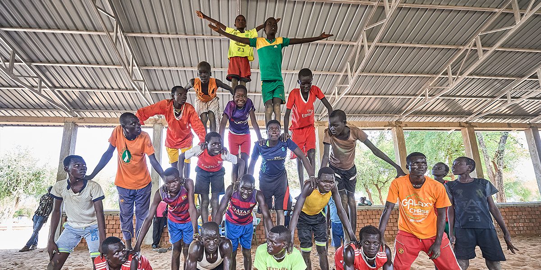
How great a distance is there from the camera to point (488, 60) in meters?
10.1

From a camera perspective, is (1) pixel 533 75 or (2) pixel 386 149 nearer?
(1) pixel 533 75

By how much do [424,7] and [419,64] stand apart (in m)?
2.86

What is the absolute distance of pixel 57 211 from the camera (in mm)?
4281

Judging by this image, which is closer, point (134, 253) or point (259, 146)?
point (134, 253)

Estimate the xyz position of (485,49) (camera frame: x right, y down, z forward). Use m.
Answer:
(6.69, -2.68, 9.33)

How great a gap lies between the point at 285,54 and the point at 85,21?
219 inches

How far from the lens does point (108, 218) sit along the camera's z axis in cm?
1035

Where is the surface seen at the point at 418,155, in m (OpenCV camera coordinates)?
(1.97, 0.28, 3.98)

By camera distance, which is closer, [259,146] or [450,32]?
[259,146]

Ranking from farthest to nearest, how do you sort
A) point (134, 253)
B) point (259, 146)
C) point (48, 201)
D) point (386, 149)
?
point (386, 149) → point (48, 201) → point (259, 146) → point (134, 253)

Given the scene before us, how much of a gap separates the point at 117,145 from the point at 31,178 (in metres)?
22.4

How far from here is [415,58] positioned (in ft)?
32.7

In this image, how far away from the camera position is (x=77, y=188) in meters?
4.19

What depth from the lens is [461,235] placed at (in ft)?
15.2

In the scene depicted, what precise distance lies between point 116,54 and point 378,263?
8.07 meters

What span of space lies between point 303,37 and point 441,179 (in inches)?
210

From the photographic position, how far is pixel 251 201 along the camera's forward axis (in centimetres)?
422

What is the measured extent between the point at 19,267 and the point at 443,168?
33.2ft

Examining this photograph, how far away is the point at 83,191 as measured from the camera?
4.20 meters

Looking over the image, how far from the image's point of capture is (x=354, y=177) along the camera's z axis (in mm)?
5035

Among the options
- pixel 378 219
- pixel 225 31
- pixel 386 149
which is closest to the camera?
pixel 225 31

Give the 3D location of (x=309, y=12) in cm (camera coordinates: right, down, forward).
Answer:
(103, -322, 784)
